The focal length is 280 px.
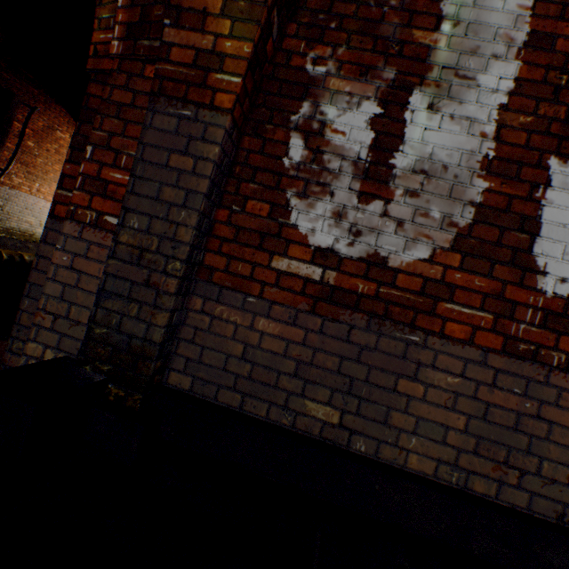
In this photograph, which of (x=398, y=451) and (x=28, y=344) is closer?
(x=398, y=451)

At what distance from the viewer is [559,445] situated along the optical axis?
4.76ft

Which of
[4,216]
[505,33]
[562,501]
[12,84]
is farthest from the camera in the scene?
[4,216]

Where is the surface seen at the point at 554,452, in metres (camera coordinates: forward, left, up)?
(1.45, -1.38, -0.85)

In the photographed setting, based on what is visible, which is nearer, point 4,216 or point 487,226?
point 487,226

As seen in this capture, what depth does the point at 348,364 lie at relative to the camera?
1.58 metres

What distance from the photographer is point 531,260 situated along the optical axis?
59.4 inches

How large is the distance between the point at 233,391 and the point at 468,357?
1305 mm

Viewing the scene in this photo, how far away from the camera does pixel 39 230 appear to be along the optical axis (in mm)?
10852

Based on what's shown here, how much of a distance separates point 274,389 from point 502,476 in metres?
1.26

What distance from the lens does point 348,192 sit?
5.35 feet

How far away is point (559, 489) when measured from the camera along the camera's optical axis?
4.73ft

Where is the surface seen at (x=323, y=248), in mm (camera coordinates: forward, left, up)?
(1630, -222, 206)

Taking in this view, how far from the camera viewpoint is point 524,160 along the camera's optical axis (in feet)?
5.05

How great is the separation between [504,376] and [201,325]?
1675 millimetres

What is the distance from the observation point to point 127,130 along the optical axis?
1.69 metres

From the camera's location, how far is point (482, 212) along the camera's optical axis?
1549 millimetres

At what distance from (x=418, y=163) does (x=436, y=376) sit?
118 cm

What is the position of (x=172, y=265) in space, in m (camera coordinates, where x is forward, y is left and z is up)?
(1.52, 0.60, 0.10)

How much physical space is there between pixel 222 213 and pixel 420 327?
4.26 ft

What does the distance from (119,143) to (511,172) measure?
223 cm

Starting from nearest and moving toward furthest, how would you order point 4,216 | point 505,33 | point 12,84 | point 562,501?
point 562,501 → point 505,33 → point 12,84 → point 4,216

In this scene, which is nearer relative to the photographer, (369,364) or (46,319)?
(369,364)
